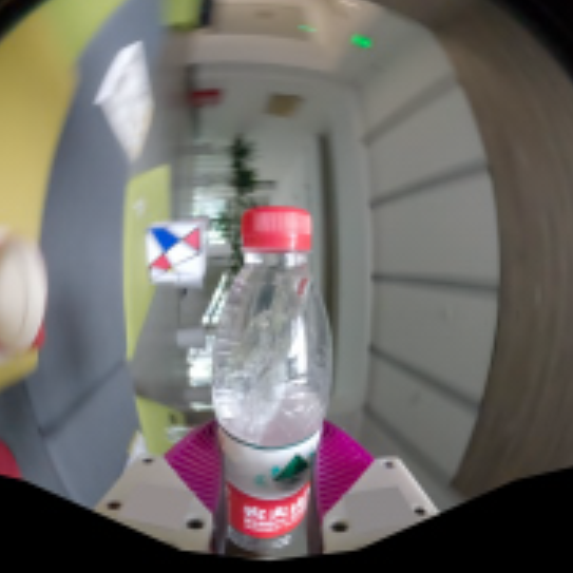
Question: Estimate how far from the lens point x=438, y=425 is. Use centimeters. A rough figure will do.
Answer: Around 268 cm

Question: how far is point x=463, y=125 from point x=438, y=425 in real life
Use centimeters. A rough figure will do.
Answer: Around 350 cm

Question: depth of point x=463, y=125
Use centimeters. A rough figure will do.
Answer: Around 212 cm

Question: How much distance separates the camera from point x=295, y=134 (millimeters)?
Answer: Around 5951 mm

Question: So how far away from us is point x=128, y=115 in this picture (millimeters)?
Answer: Around 556 mm

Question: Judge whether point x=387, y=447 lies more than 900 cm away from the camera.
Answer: No

